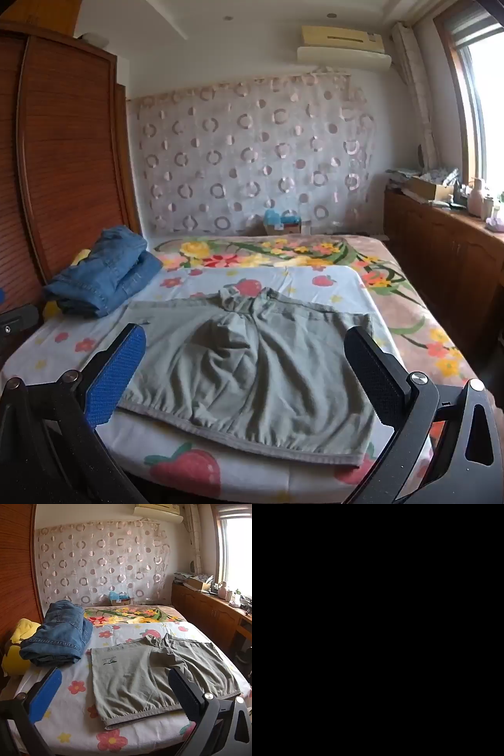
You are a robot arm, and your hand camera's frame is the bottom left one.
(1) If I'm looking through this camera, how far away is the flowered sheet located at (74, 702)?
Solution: 23.1 cm.
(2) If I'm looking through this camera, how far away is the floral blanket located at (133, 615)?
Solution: 138.1 cm.
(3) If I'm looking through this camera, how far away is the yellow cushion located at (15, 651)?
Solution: 43.1 cm.
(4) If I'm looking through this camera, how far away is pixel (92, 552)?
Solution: 173.8 cm.
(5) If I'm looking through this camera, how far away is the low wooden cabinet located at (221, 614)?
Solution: 121.5 cm.
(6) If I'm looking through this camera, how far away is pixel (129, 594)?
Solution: 219.3 cm.
